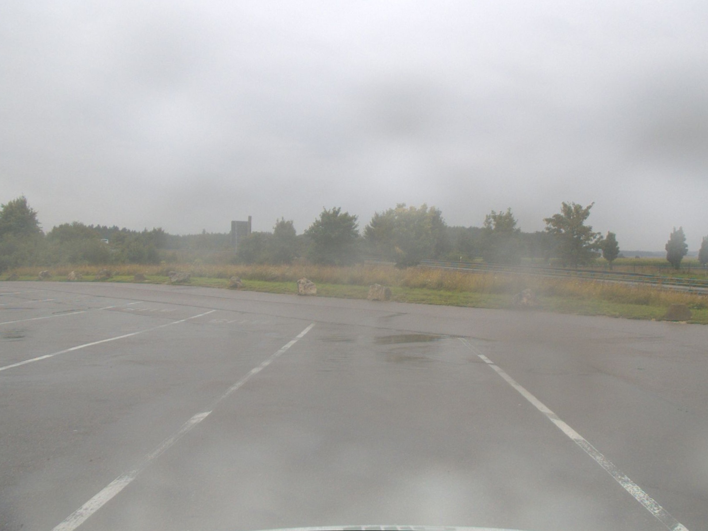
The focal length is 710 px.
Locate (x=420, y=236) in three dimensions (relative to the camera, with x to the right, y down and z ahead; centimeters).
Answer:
(598, -252, 6413)

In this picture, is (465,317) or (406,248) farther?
(406,248)

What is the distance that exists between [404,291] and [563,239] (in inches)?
1941

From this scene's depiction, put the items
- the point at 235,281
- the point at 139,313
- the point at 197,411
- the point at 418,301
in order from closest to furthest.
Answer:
the point at 197,411 < the point at 139,313 < the point at 418,301 < the point at 235,281

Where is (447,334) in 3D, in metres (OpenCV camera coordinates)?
(2.18, 1.54, 16.74)

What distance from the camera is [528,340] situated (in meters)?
15.1

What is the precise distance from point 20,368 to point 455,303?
54.6 ft

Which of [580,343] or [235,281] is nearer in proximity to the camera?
[580,343]

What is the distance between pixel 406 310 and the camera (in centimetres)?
2237

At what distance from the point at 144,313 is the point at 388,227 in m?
42.9

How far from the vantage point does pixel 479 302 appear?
2490 cm

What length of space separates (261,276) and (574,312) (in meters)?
20.0

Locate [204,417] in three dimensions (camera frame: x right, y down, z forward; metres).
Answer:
(-1.48, 1.43, 7.12)

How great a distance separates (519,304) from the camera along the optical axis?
2287 cm

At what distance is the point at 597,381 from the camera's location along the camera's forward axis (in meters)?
9.56

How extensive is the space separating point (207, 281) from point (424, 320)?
2099 cm

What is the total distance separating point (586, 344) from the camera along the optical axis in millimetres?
14174

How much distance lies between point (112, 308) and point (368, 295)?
31.5ft

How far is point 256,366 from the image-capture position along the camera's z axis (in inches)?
418

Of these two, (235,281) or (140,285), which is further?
(140,285)

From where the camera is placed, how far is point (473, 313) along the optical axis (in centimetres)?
2142

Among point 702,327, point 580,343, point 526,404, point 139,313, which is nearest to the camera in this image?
point 526,404

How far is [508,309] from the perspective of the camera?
899 inches
